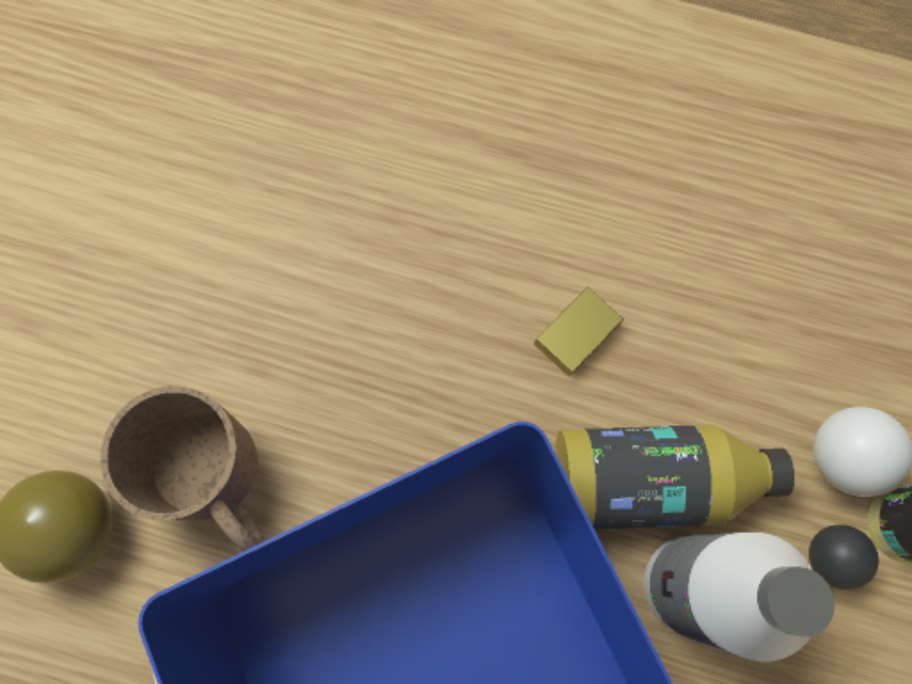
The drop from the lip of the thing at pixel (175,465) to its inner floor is 7 cm.
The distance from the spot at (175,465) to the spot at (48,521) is 8 cm.
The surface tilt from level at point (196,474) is 0 deg.
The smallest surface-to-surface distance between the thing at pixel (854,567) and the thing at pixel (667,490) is 3 cm.
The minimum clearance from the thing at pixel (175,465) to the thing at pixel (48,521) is 2 cm.
